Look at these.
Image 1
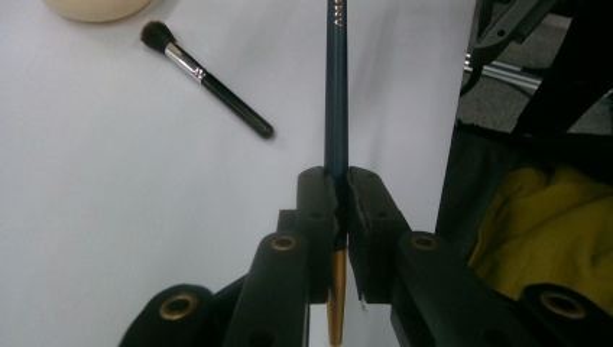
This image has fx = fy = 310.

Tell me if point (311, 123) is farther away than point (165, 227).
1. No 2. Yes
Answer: 2
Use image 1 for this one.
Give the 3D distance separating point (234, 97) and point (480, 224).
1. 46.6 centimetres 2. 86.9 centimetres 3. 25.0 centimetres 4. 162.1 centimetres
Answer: 3
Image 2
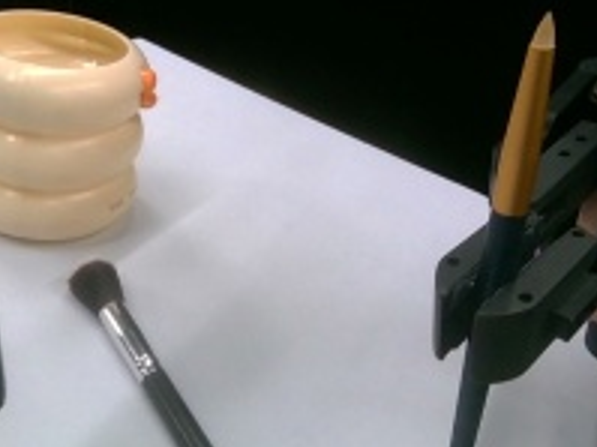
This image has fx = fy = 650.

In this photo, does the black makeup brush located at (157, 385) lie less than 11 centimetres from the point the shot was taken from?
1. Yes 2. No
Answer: 2
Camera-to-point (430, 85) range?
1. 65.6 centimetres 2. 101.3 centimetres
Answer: 2
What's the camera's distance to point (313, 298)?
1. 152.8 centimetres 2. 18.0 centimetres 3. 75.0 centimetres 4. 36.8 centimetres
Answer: 4
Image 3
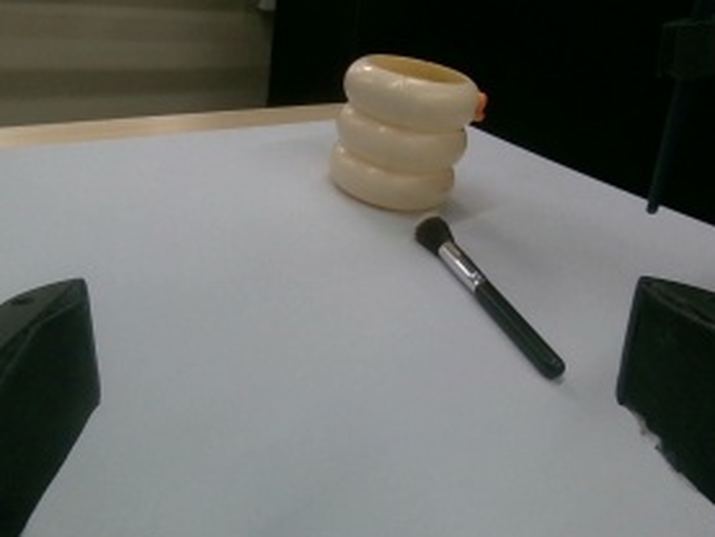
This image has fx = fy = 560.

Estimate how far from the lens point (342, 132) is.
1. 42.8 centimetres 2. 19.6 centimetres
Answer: 1
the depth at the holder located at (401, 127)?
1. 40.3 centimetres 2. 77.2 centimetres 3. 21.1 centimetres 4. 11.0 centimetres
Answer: 1
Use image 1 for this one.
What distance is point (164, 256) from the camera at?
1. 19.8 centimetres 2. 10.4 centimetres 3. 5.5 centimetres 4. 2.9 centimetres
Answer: 1
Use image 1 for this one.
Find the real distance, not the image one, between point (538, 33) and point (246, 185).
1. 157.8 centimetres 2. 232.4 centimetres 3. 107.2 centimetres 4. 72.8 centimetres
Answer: 1
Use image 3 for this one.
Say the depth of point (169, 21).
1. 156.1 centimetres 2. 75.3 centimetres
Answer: 1
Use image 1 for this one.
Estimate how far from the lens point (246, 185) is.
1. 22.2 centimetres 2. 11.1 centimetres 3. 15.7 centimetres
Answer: 1
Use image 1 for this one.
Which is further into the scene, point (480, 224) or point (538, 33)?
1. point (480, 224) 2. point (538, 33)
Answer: 2
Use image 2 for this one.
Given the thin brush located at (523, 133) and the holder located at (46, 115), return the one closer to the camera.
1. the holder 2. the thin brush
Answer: 2
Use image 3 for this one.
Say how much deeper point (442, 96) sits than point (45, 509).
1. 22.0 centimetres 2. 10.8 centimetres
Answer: 1
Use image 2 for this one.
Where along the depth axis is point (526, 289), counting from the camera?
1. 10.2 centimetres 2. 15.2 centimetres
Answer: 2
